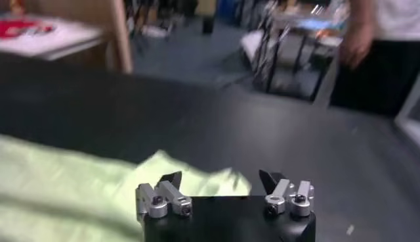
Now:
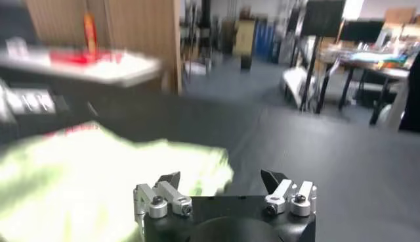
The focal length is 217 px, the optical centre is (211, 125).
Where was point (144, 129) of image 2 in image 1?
[61, 113]
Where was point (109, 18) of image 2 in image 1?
out of view
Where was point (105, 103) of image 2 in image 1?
[25, 86]
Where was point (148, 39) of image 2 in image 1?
[87, 3]
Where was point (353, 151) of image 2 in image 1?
[250, 123]
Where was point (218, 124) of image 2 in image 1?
[138, 104]
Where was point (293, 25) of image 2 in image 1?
out of view
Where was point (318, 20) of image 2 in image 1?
out of view
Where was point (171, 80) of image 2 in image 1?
[115, 51]
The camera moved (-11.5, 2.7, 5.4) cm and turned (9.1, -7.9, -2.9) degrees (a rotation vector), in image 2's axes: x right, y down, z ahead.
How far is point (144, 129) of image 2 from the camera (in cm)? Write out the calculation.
Match in image 1: (61, 113)
Lens distortion: small
Without the rotation = (61, 113) rotated by (-9.1, 7.9, 2.9) degrees = (101, 141)
Shift in x = 101 − 144 = -43 px
Pixels from centre = 101 − 211 = -110 px
Depth = (focal length × move right − pixels from centre × move ahead) ÷ shift = (217 × (-11.5) − (-110) × 5.4) ÷ (-43) = (-2495.5 − (-594)) ÷ (-43) = -1901.5 ÷ (-43) = 44.2 cm
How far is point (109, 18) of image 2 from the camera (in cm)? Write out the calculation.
Match in image 1: out of view, so can't triangulate
Depth by eye ≈ 145.8 cm
